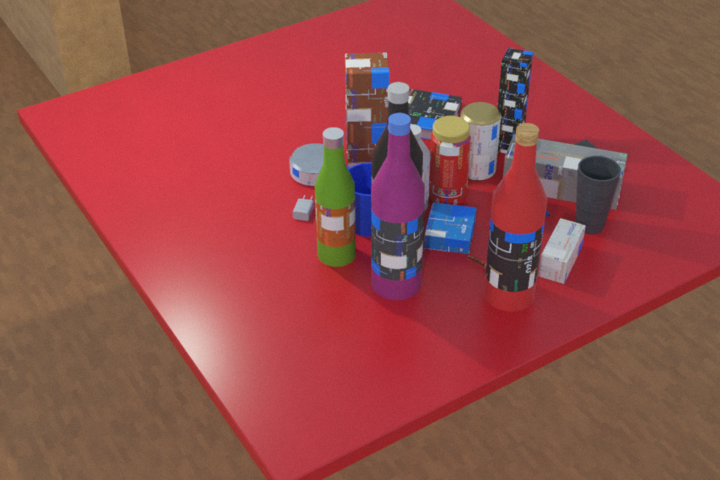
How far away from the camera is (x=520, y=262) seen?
1539mm

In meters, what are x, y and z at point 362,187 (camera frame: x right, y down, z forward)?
(0.004, -0.086, 1.775)

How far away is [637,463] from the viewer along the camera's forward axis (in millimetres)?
2329

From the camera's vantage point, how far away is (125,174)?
1867 mm

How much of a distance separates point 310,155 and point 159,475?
873mm

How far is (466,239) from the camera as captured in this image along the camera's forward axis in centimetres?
168.5

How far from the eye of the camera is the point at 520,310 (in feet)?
5.26

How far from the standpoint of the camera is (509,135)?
1877 mm

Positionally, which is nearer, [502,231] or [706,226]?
[502,231]

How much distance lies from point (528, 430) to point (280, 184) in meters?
0.92

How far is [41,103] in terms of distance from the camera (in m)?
2.04

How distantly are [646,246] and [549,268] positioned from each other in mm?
184

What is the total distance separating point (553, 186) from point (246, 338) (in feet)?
1.92

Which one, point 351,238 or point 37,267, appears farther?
point 37,267

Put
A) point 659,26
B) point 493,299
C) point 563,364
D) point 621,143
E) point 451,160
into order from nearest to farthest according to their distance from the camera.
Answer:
1. point 493,299
2. point 451,160
3. point 621,143
4. point 563,364
5. point 659,26

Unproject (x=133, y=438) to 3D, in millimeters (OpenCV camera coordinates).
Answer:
(-501, 440, 2393)

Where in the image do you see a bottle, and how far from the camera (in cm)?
(397, 217), 151.9 cm

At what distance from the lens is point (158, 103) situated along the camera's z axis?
203.4 cm
